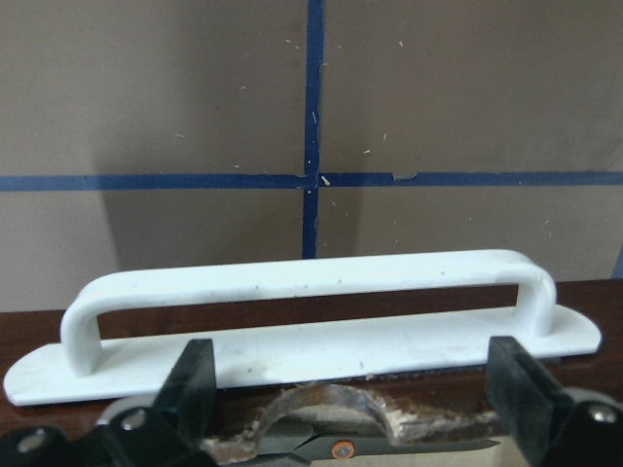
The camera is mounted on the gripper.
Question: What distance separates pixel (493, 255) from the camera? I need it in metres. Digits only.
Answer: 0.165

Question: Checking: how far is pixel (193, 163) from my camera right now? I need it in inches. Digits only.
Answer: 11.2

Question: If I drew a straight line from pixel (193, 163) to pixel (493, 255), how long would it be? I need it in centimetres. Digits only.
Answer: 19.1

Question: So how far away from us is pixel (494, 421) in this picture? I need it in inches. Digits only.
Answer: 6.1

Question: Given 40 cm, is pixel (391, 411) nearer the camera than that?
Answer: yep

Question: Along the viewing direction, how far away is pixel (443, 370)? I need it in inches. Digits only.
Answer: 6.2

